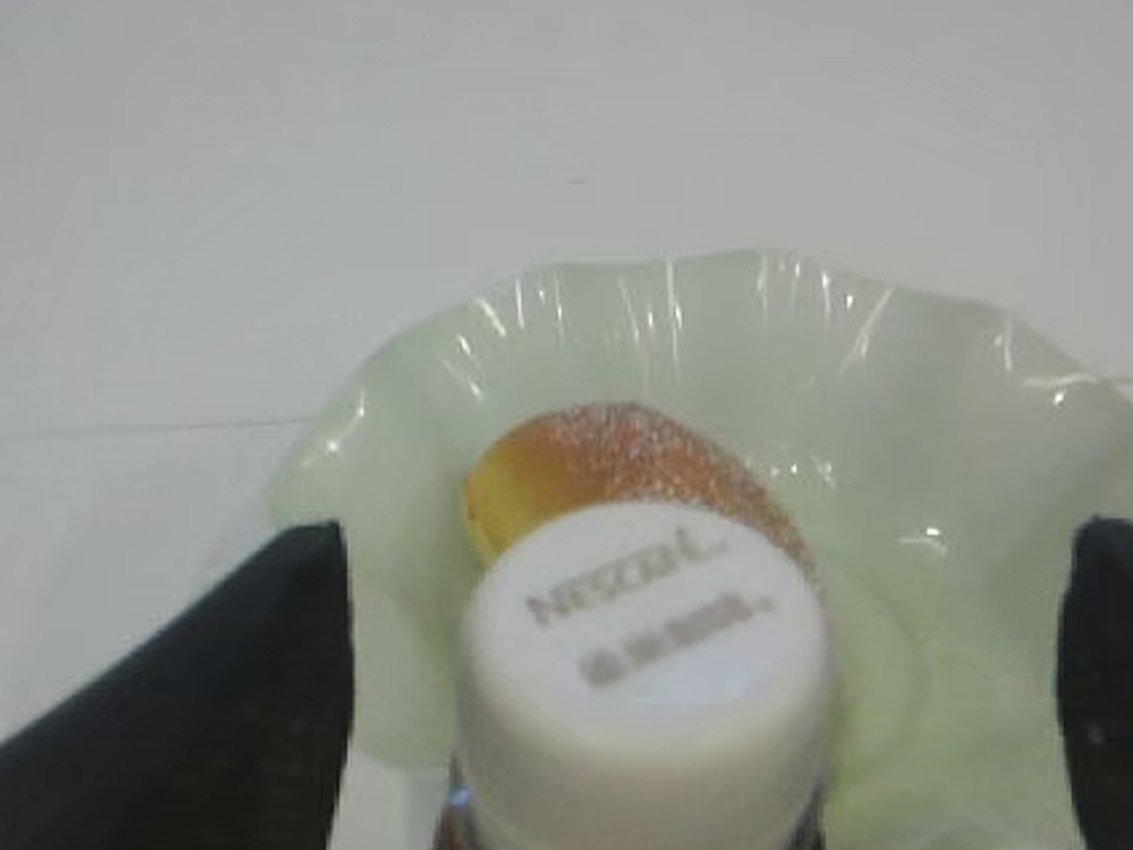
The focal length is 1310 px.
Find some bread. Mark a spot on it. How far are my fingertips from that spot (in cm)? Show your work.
Where the fingertips would meet: pixel (708, 616), depth ~ 12.0 cm
Bread: pixel (615, 477), depth ~ 28.9 cm
Ahead = object depth - fingertip depth = 28.9 - 12.0 = 16.9 cm
Right of the fingertips ~ -1.7 cm
Down from the fingertips ~ 1.4 cm
Straight-line distance = sqrt(ahead**2 + right**2 + down**2) = sqrt(16.9**2 + (-1.7)**2 + 1.4**2) = 17.0 cm
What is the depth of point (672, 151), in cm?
59.4
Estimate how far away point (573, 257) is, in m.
0.501
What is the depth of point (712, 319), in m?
0.386
